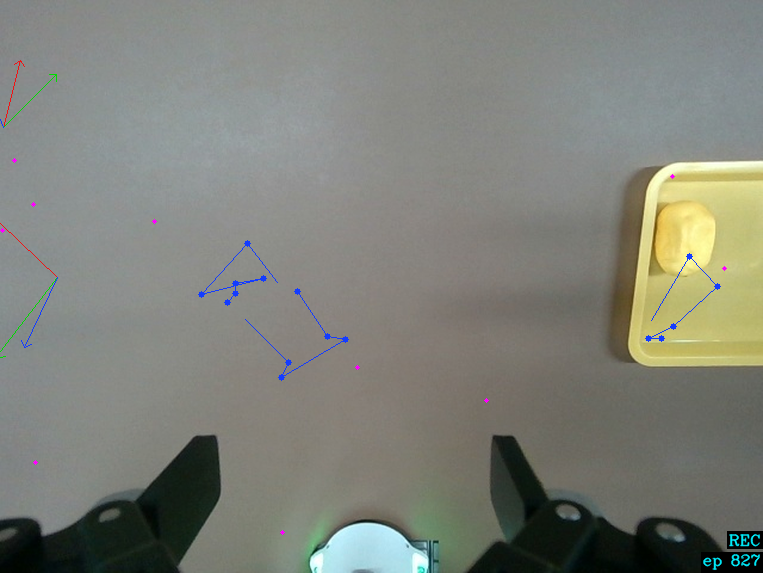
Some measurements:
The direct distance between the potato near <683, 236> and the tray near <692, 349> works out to seventeen centimetres.
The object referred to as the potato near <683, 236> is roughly nine centimetres long.
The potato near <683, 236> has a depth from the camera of fifty-five centimetres.
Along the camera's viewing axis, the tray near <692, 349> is sixty-three centimetres out.
